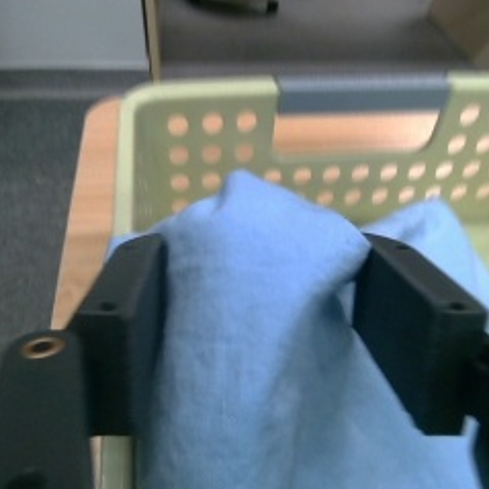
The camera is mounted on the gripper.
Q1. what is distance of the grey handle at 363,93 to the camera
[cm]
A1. Approximately 19.3cm

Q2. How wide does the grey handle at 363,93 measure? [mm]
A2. Approximately 15mm

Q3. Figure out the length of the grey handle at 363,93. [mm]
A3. Approximately 77mm

